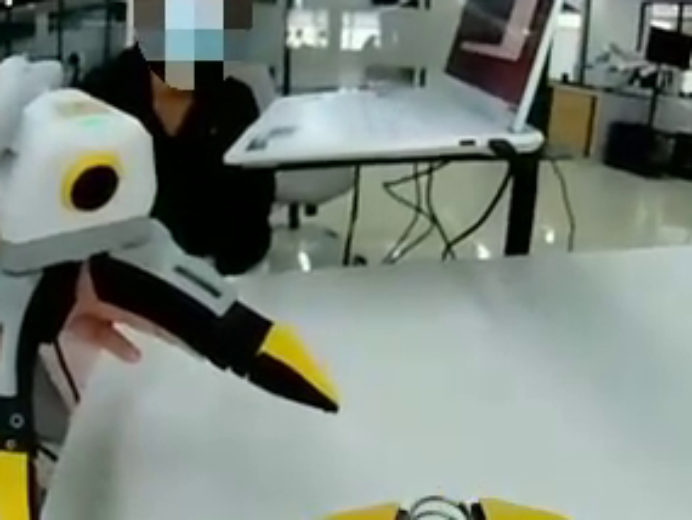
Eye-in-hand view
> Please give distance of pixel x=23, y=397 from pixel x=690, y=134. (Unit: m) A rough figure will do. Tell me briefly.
Straight-line distance, pixel x=23, y=397 to pixel x=690, y=134: 5.4 m.
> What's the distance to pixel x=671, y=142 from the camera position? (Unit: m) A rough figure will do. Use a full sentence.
The depth of pixel x=671, y=142 is 4.1 m.
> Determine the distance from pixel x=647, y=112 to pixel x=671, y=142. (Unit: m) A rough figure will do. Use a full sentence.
The vector from pixel x=647, y=112 to pixel x=671, y=142 has a length of 0.4 m.
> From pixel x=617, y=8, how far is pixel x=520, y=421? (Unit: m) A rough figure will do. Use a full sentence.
The real-world distance between pixel x=617, y=8 and pixel x=520, y=421 is approximately 6.3 m.
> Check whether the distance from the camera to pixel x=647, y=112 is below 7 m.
yep
